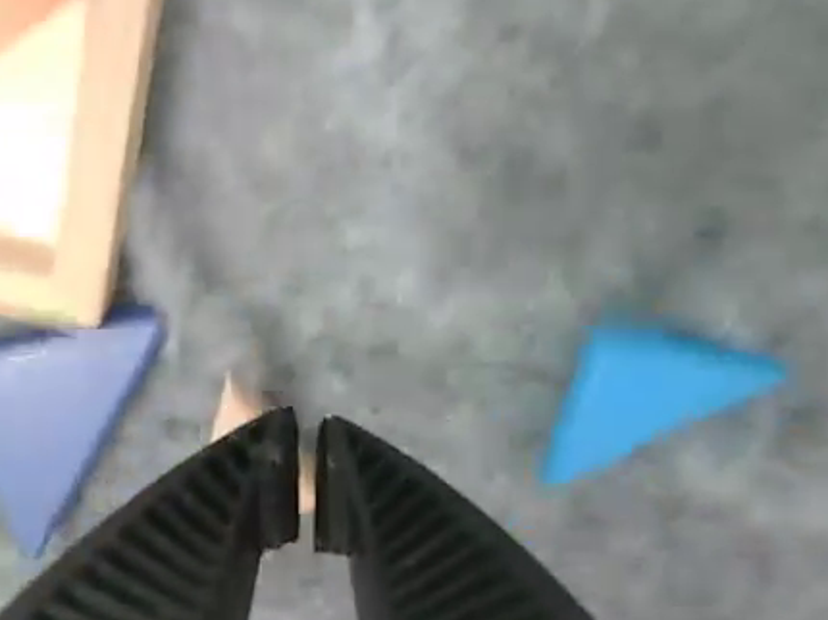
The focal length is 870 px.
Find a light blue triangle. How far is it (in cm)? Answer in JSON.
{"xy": [655, 393], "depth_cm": 15.7}
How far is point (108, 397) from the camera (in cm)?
16.6
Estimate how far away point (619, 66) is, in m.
0.144
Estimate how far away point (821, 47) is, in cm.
14.2
